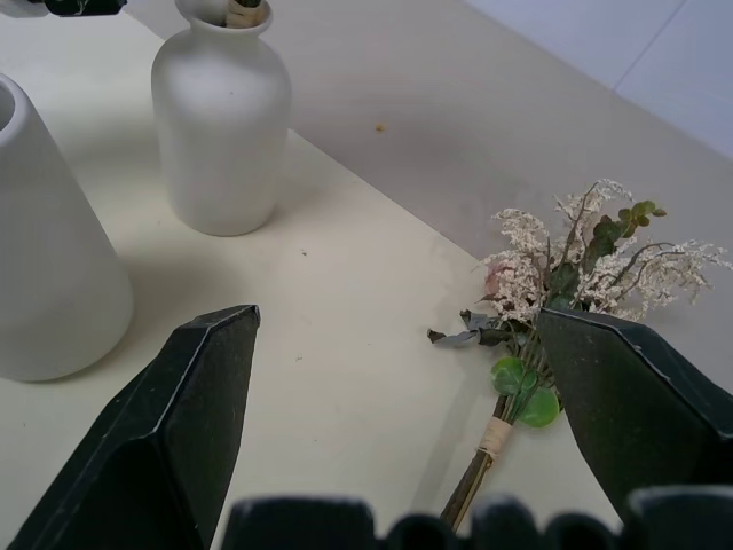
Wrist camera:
> The bottle vase located at (x=221, y=127) and the spot at pixel (x=180, y=48): distance?
Options: 1.7 in | 3.1 in | 5.7 in | 10.7 in
1.7 in
> Quick one: how much further out is the spot at pixel (x=416, y=217) than the spot at pixel (x=504, y=394)?
Options: 4.4 in | 8.3 in
4.4 in
> Can you tell me which is farther away, the spot at pixel (x=32, y=298) or the bottle vase located at (x=221, y=127)?
Options: the bottle vase located at (x=221, y=127) | the spot at pixel (x=32, y=298)
the bottle vase located at (x=221, y=127)
> What's the 3D distance the spot at pixel (x=32, y=298) to the spot at pixel (x=504, y=394)?
Options: 9.7 in | 3.9 in | 6.1 in | 15.3 in
9.7 in
> Compute the depth of the spot at pixel (x=588, y=346) in camera coordinates.
Options: 3.3 in | 2.2 in
3.3 in
> Estimate the depth separation of the spot at pixel (x=505, y=418) relative to the spot at pixel (x=180, y=48).
Options: 0.8 in | 1.4 in | 2.5 in | 0.4 in
1.4 in
> How far do you reckon the spot at pixel (x=505, y=418) is from the spot at pixel (x=191, y=109)?
Options: 14.1 in | 4.4 in | 9.6 in | 6.5 in
9.6 in
> Camera distance of the spot at pixel (x=191, y=109)?
Options: 40.9 in | 4.4 in | 19.4 in | 9.2 in
9.2 in
